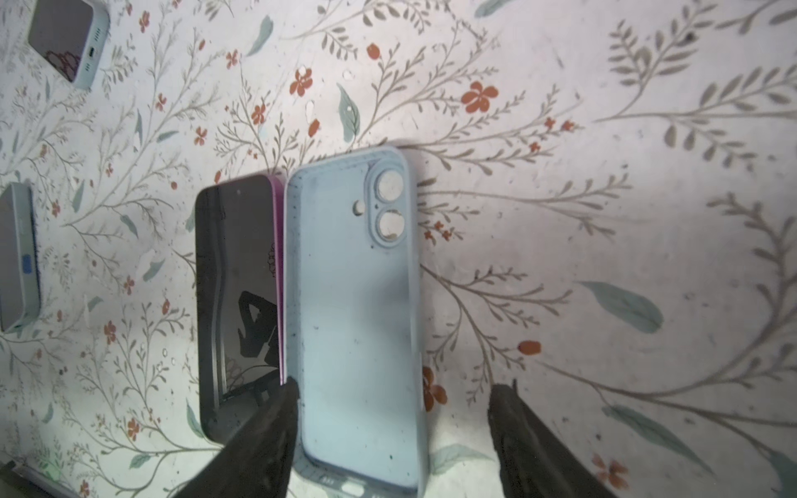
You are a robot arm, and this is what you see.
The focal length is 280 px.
**Depth estimate for the pale blue silicone case located at (353, 330), please. I need it in cm.**
14.2

**What's the left-right and up-down distance between where the gripper is pointing and the phone located at (67, 35), in cm? Positive means right and up.**
-33.1, 13.8

**sideways offset the pale blue silicone case located at (353, 330) vs gripper
I need it in cm. Count right as positive.**
-2.3

**Along the gripper's pointing direction, how far is the fingertip plane from the phone located at (67, 35), in cm?**
26.9

